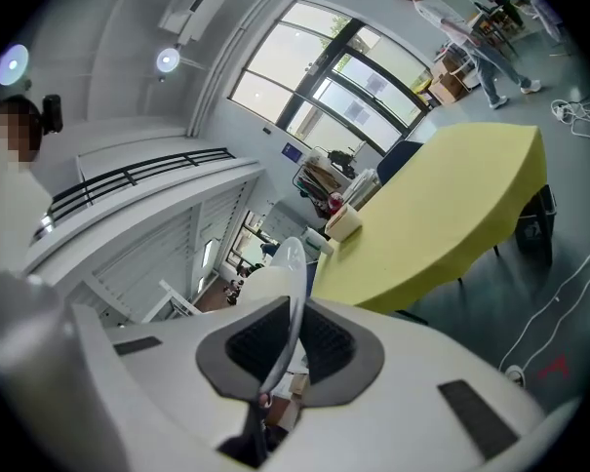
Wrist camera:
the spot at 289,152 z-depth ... 3.24 m
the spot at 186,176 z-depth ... 1.80 m
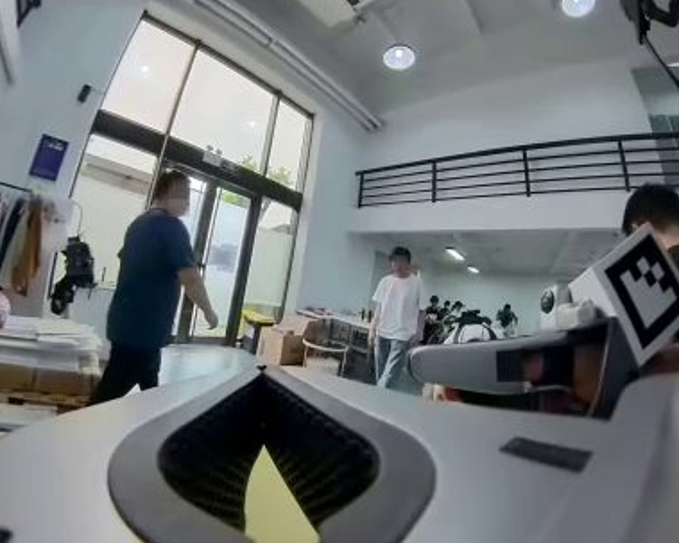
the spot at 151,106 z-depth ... 2.50 m
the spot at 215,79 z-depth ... 3.19 m
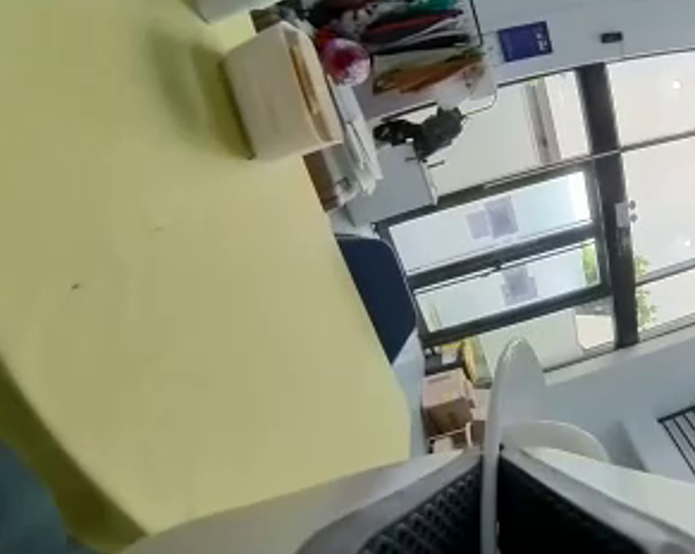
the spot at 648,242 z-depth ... 3.14 m
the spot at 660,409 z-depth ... 3.61 m
